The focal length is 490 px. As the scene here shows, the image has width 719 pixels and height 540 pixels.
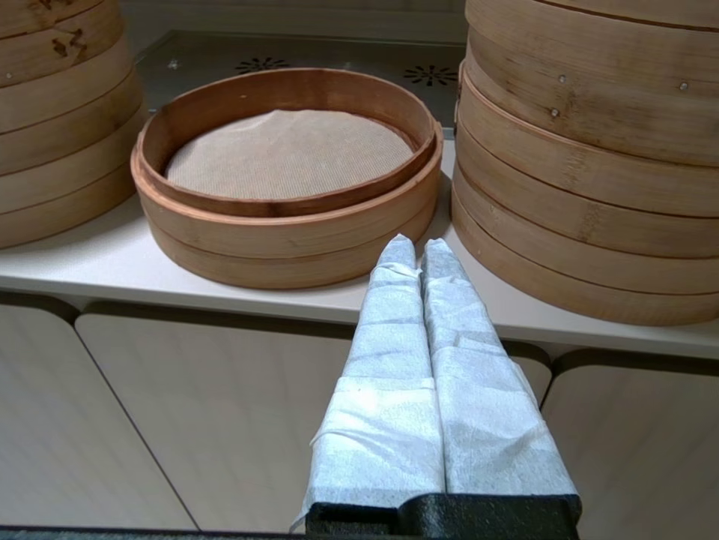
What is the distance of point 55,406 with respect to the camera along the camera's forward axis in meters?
0.571

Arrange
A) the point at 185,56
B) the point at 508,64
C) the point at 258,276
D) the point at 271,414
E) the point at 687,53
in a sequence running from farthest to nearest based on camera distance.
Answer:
1. the point at 185,56
2. the point at 271,414
3. the point at 258,276
4. the point at 508,64
5. the point at 687,53

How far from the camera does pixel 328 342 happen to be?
401 millimetres

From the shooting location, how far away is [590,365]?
360 mm

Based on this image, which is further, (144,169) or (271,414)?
(271,414)

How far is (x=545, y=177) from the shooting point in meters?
0.311

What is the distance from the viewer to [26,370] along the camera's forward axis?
52.2 centimetres

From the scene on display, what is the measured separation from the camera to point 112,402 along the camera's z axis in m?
0.537

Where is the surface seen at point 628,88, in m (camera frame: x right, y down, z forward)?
(0.143, -0.097, 0.254)

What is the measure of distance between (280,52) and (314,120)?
338 mm

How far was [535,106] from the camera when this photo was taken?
294mm

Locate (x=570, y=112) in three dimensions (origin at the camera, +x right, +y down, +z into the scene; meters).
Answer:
(0.123, -0.092, 0.279)

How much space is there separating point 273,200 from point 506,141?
0.543 ft

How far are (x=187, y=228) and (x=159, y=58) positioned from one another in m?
0.539

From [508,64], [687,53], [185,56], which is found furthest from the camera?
[185,56]

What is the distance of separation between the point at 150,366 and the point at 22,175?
20.0 centimetres

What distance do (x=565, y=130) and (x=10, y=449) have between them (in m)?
0.808

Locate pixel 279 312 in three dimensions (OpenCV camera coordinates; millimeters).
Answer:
(-63, 34, 389)

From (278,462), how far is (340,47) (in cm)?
64.0

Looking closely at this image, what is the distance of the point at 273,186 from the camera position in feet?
1.393

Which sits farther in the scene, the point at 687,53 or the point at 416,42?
the point at 416,42

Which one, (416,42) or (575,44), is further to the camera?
(416,42)

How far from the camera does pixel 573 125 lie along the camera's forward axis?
0.927 ft
